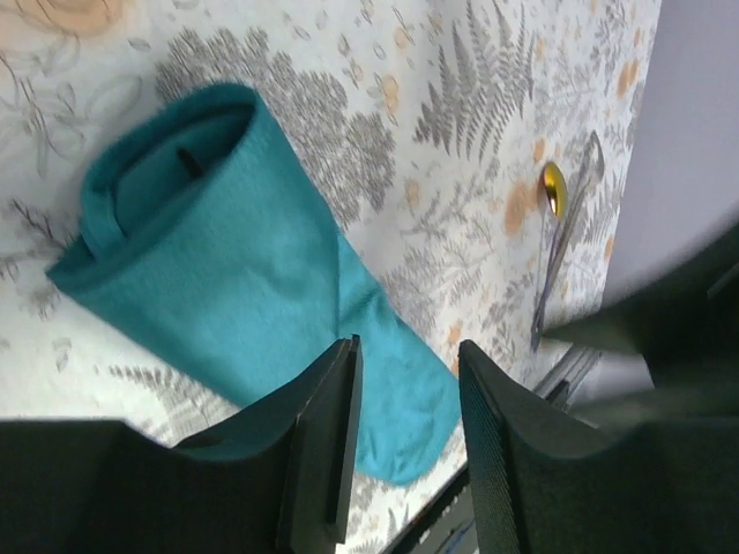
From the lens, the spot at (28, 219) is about 15 cm away.
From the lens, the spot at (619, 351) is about 26 cm away.
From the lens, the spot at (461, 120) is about 31 cm away.
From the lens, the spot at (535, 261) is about 47 cm away.
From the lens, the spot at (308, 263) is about 19 cm away.
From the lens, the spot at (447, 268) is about 34 cm away.
